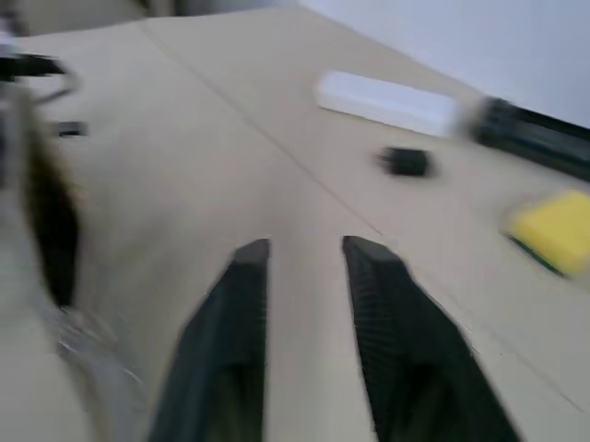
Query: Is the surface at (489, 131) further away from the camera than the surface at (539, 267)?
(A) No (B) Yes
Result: B
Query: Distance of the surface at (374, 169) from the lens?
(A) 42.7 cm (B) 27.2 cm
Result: A
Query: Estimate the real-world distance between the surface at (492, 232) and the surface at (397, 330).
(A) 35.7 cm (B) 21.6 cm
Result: A
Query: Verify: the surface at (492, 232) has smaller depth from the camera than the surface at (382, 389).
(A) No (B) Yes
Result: A
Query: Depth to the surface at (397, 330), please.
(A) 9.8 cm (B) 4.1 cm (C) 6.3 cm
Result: C
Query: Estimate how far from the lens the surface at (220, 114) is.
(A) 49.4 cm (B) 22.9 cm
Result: A
